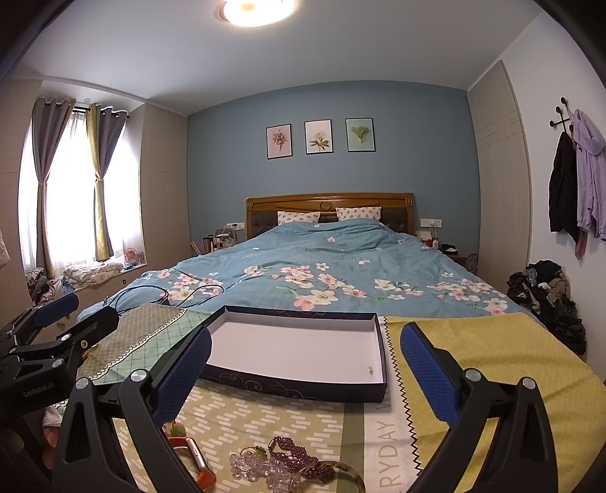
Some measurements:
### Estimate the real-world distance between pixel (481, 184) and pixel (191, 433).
around 2.9 metres

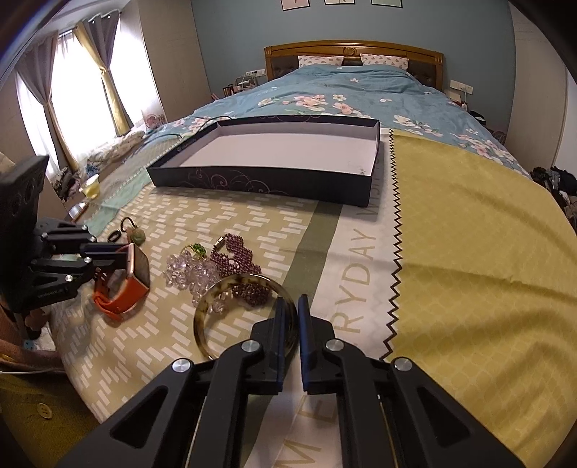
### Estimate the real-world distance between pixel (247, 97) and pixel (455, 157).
around 1.2 metres

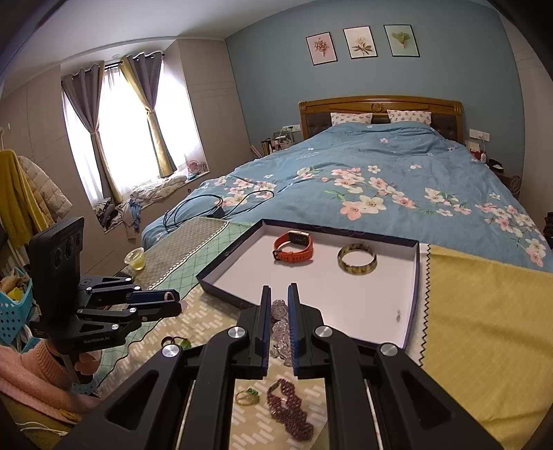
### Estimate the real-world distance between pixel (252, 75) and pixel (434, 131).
around 2.3 metres

